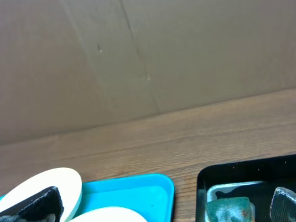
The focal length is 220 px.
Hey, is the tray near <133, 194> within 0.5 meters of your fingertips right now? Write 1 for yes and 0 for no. 1
